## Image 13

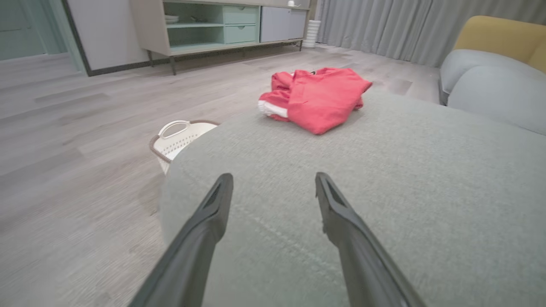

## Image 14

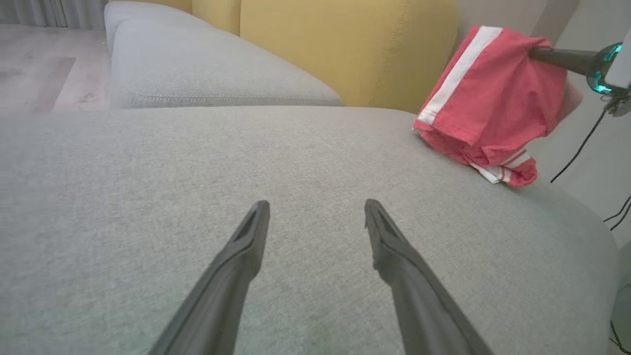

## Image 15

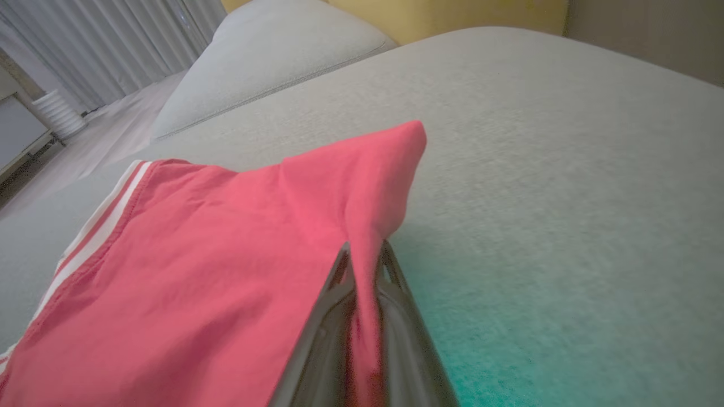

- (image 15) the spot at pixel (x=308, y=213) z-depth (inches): 5.3
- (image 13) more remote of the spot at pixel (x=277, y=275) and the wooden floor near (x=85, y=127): wooden floor near (x=85, y=127)
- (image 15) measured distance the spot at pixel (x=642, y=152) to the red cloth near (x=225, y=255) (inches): 8.9
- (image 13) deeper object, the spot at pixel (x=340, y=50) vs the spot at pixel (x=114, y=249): spot at pixel (x=340, y=50)
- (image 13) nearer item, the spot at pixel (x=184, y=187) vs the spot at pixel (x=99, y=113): spot at pixel (x=184, y=187)
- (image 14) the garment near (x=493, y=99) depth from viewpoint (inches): 11.7
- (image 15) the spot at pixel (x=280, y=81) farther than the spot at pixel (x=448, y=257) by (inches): 15.2
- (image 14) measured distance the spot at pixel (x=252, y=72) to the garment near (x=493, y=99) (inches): 20.4
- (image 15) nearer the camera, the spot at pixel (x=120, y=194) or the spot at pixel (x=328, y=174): spot at pixel (x=328, y=174)
